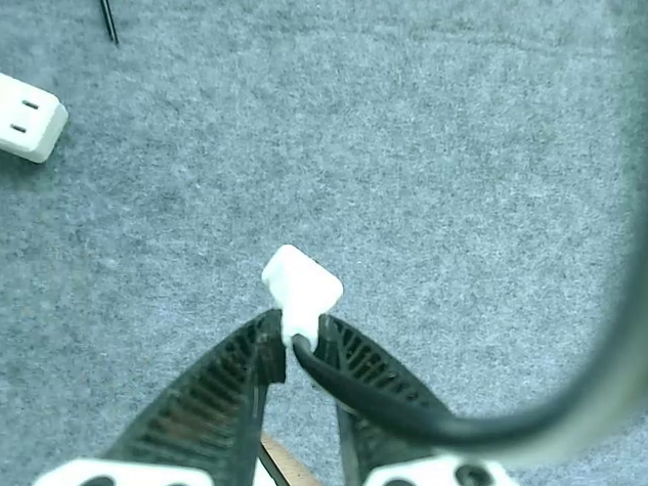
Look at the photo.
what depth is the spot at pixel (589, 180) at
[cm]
The camera is 26.9 cm from the spot at pixel (589, 180).

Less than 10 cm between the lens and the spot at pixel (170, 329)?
No

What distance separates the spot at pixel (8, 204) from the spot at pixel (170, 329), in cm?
Best guess: 9.7 cm.

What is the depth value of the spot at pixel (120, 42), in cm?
Maybe 22.5 cm.

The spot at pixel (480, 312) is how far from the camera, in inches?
Roughly 10.4 in.

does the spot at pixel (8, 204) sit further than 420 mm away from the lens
No

